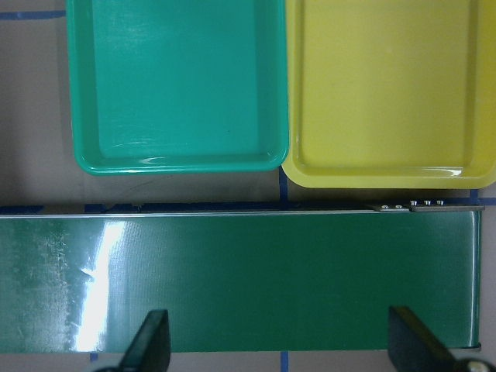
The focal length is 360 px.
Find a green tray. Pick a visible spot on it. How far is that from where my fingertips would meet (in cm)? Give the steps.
Where the fingertips would meet: pixel (276, 315), depth ≈ 16.0 cm
Green tray: pixel (180, 81), depth ≈ 43.0 cm
Forward = object depth - fingertip depth = 43.0 - 16.0 = 27.0 cm
Right of the fingertips ≈ -9.5 cm
Down from the fingertips ≈ -18.2 cm
Distance = sqrt(forward^2 + right^2 + down^2) = sqrt(27.0^2 + (-9.5)^2 + (-18.2)^2) = 33.9 cm
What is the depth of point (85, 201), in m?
0.45
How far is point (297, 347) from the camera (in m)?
0.39
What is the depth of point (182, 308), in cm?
38.4
